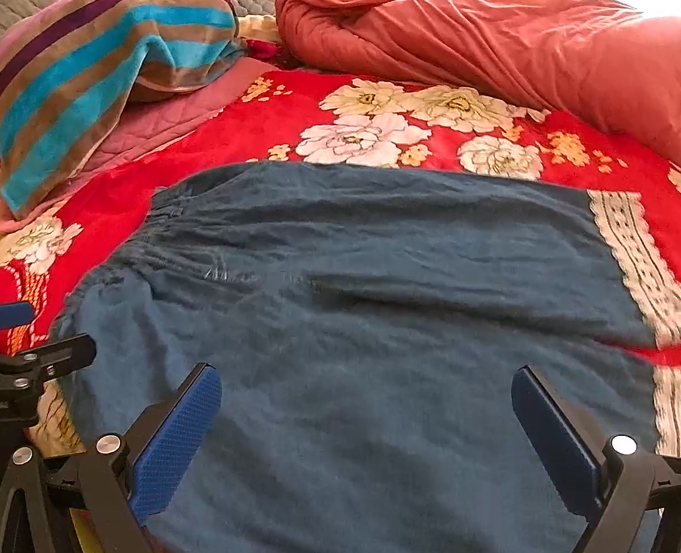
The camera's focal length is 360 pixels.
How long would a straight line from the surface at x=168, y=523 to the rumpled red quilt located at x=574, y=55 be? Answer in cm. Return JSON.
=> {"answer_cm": 69.8}
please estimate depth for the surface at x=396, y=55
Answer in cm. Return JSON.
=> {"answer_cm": 59.2}
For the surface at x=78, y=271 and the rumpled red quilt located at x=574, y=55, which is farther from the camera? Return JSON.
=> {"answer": "rumpled red quilt located at x=574, y=55"}
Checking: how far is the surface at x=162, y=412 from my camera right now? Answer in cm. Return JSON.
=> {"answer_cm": 8.4}
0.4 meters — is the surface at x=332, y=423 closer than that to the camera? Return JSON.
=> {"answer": true}
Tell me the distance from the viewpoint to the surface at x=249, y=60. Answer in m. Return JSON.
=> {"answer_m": 0.679}
